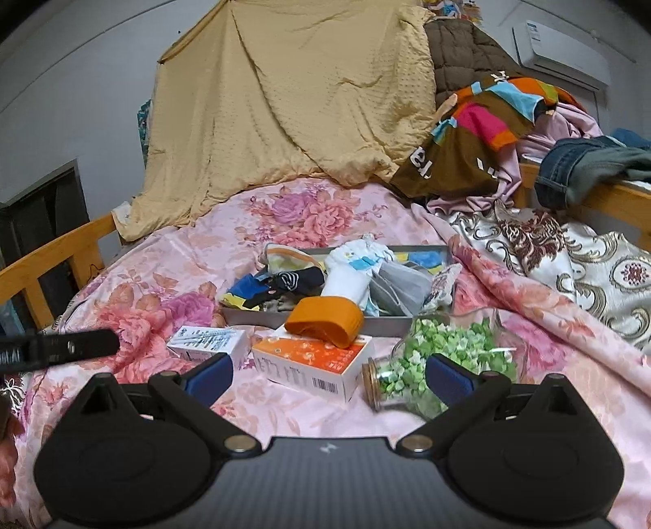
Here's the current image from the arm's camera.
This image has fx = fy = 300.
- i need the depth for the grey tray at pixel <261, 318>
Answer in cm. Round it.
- 44cm.
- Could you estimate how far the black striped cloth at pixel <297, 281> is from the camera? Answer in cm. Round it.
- 43cm.
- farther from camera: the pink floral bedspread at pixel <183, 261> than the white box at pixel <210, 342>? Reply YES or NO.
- YES.
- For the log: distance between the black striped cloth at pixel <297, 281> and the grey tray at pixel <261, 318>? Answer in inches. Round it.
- 3in.
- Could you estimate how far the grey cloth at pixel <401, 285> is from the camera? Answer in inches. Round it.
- 16in.
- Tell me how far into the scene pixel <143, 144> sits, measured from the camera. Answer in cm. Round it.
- 116cm.
